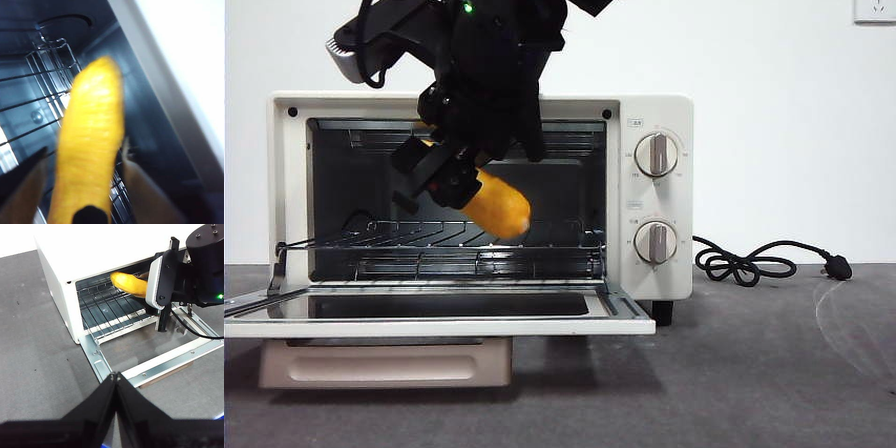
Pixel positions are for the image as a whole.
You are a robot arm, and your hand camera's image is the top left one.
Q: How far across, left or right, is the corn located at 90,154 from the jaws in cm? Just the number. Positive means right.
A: +0.2
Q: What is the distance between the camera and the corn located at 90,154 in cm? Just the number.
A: 11.6
